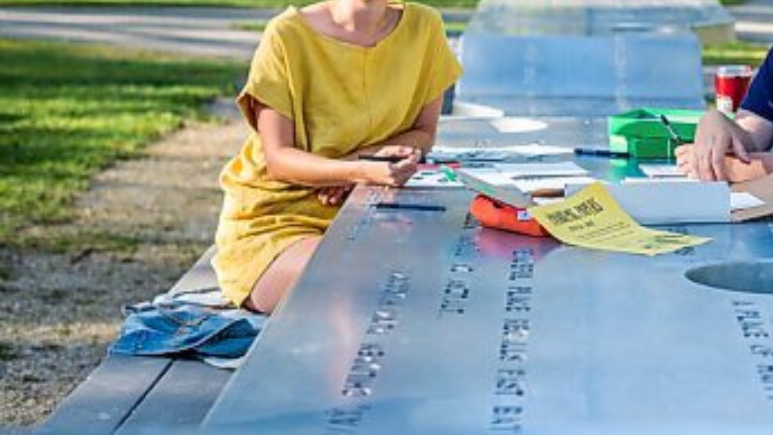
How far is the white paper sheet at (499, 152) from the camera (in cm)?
556.8
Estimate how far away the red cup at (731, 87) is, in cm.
626.6
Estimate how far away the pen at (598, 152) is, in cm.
553.9
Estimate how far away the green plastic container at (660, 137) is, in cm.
542.2
